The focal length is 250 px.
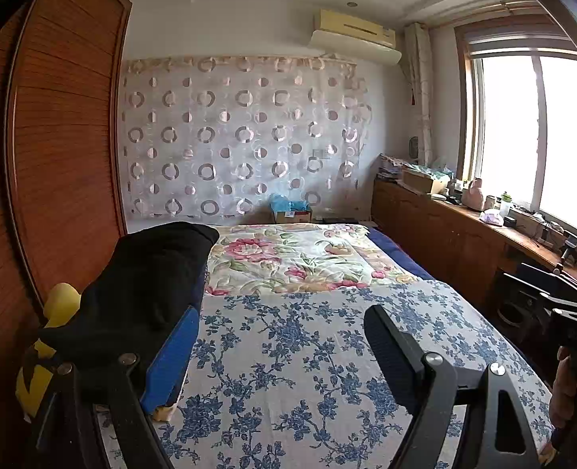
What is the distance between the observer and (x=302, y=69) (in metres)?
1.797

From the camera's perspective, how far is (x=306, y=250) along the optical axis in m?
1.262

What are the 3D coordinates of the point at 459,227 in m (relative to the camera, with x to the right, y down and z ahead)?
(1.140, -0.059, 1.362)

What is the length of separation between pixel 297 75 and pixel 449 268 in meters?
1.936

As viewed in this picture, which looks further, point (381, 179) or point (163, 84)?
point (381, 179)

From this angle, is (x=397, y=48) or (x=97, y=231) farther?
(x=397, y=48)

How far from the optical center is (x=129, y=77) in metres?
1.458

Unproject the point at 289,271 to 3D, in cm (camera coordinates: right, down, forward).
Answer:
(0.5, 16.1, 105.8)

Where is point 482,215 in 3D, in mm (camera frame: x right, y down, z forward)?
(1252, -135, 1227)

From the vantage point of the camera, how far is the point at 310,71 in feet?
5.957

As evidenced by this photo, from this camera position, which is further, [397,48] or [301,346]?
[397,48]

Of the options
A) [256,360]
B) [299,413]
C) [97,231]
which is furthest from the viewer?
[97,231]

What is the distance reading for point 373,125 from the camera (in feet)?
6.910

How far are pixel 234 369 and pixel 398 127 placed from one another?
8.377 ft

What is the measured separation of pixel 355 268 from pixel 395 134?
176.6 cm

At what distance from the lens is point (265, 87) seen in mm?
1796

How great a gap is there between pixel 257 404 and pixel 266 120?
2030mm

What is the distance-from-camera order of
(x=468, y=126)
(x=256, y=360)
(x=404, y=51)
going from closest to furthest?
(x=256, y=360), (x=468, y=126), (x=404, y=51)

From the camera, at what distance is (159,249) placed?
31.2cm

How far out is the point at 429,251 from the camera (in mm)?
1632

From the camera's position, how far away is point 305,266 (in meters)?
1.107

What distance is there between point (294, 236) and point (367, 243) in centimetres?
43.6

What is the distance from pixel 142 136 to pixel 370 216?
2263 millimetres
